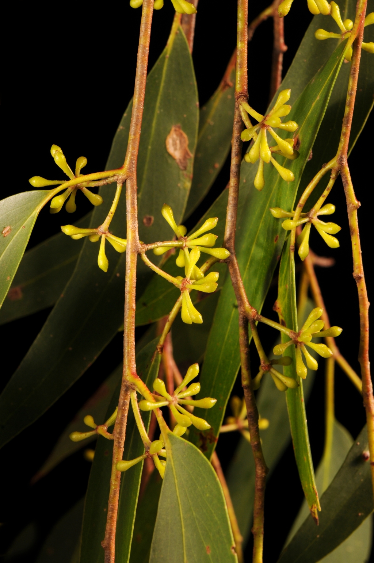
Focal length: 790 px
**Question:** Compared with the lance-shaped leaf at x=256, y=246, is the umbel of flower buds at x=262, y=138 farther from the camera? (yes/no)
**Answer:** No

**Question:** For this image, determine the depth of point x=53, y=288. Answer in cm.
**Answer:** 24.7 cm

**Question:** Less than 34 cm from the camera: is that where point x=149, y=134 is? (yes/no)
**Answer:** Yes

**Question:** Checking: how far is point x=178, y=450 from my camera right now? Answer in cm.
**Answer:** 14.8 cm

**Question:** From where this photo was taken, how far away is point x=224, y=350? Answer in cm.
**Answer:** 17.6 cm

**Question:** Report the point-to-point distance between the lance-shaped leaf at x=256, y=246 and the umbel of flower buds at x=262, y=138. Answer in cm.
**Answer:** 3.0 cm

